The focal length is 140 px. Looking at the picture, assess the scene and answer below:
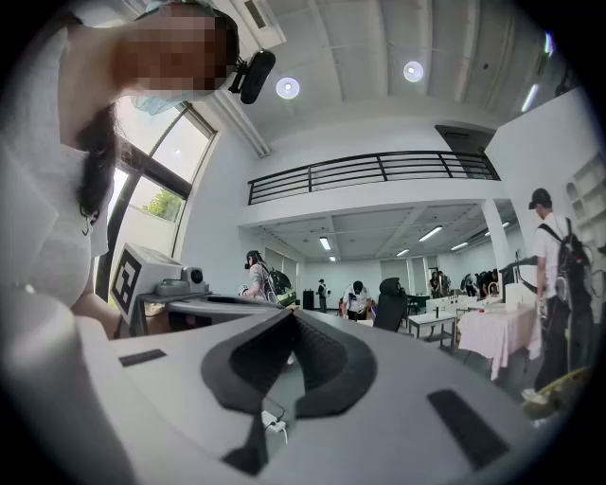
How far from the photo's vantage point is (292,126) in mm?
3402

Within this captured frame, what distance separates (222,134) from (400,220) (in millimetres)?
4700

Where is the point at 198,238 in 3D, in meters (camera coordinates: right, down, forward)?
(-1.691, -0.065, 2.123)

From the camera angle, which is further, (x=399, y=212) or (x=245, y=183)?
(x=245, y=183)

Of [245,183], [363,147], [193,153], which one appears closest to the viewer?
[193,153]

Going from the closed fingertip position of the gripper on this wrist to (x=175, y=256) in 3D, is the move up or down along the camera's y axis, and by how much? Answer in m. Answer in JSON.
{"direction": "down", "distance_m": 0.169}

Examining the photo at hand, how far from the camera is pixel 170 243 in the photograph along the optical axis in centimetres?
192.5

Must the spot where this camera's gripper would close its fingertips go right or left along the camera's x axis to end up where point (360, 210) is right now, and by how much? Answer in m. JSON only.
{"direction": "right", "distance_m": 1.093}

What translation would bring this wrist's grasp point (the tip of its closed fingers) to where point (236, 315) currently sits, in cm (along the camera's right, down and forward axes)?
(-4.7, 1.0, 0.3)

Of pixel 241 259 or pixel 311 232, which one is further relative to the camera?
pixel 311 232

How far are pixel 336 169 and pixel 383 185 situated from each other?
3.616 feet

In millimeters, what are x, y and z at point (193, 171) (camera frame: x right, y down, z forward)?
(-2150, -1436, 2364)

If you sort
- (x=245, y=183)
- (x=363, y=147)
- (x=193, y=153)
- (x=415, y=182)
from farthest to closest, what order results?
1. (x=245, y=183)
2. (x=363, y=147)
3. (x=193, y=153)
4. (x=415, y=182)

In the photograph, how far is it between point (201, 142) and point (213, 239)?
2323 mm

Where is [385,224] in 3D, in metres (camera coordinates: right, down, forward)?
(2.269, -0.448, 3.390)

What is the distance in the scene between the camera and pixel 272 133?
353.5 centimetres

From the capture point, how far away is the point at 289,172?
10.533 ft

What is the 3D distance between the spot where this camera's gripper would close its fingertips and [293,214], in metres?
2.620

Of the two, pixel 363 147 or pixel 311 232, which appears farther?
pixel 311 232

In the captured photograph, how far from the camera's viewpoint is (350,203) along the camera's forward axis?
2.337m

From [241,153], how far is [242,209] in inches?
61.04

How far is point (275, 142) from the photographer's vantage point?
3637mm

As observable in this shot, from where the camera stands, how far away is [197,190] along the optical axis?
2.128 meters

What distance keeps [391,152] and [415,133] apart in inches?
46.62

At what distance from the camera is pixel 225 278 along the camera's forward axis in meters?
2.579

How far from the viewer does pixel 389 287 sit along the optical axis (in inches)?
49.18

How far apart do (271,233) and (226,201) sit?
1577 millimetres
